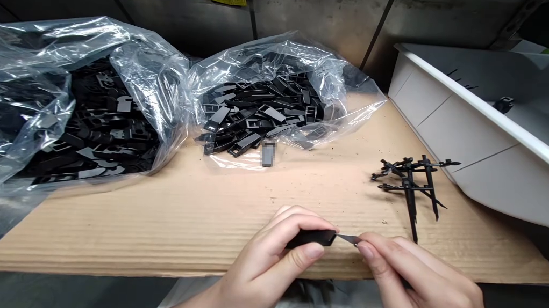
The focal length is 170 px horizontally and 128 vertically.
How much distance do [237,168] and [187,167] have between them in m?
0.068

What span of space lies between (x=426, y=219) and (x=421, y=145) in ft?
0.537

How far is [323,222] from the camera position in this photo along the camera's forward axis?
0.135 meters

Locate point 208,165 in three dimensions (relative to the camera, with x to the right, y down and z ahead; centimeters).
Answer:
(-8.9, 2.2, 25.4)

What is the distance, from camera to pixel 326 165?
24.3 centimetres

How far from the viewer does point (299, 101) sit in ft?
0.948

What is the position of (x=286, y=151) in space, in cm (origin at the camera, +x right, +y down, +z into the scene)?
(1.9, -0.6, 26.4)

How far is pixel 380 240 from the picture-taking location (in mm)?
121

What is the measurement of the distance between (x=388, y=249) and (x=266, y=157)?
18.5cm

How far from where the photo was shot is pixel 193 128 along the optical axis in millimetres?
288

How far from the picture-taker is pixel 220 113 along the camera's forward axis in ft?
0.901

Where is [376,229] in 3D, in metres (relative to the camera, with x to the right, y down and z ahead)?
(0.116, 0.113, 0.180)

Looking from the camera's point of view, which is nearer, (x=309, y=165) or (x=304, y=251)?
(x=304, y=251)

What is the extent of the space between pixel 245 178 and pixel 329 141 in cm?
14.9

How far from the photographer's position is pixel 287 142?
27.5 cm

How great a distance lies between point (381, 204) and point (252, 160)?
0.621ft

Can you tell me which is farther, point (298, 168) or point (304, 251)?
point (298, 168)

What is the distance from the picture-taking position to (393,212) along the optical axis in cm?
19.2

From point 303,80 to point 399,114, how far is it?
22.1 centimetres

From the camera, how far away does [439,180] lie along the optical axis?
0.717 feet
